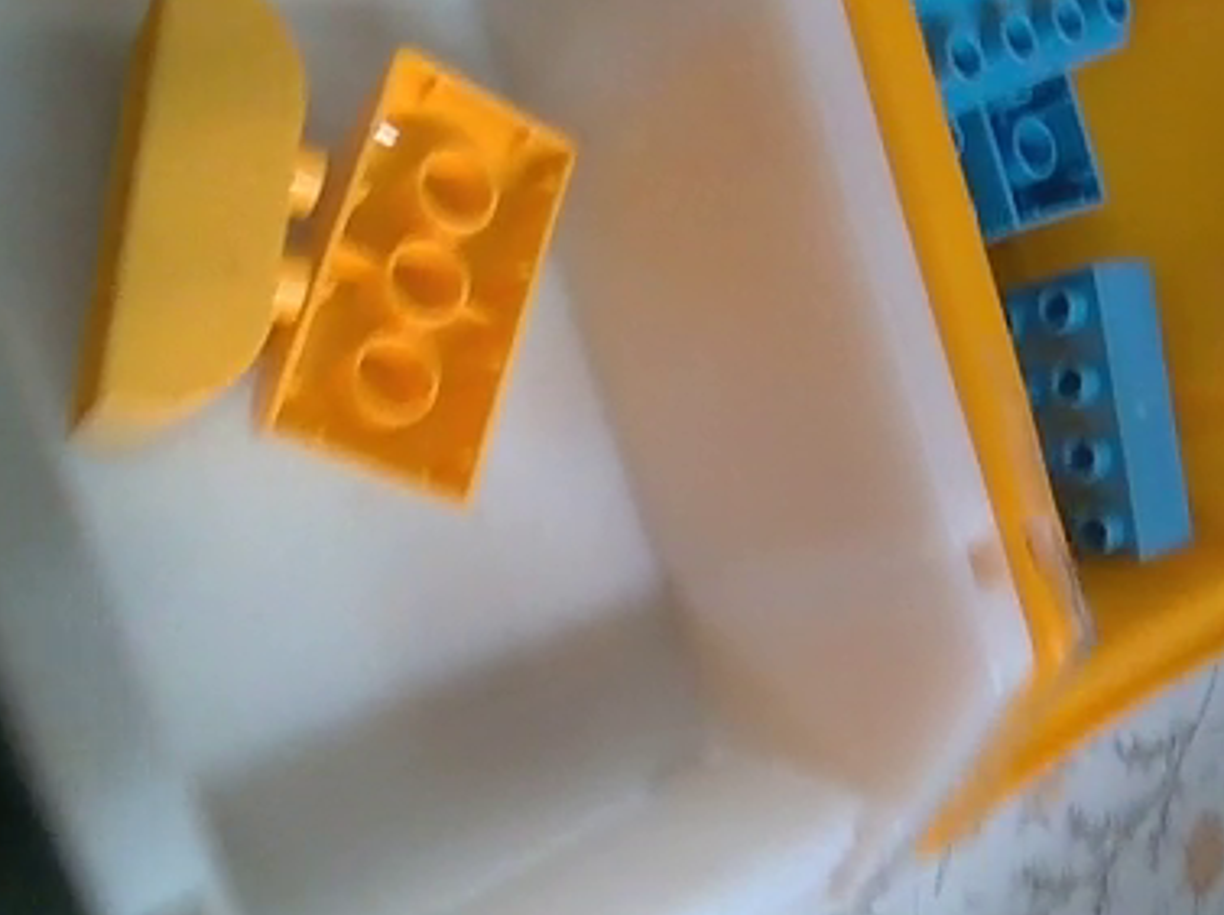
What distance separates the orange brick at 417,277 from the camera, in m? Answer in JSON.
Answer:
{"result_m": 0.19}
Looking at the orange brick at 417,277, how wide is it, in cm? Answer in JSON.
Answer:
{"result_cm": 3}
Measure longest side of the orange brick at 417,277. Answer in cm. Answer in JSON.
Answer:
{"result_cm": 6}
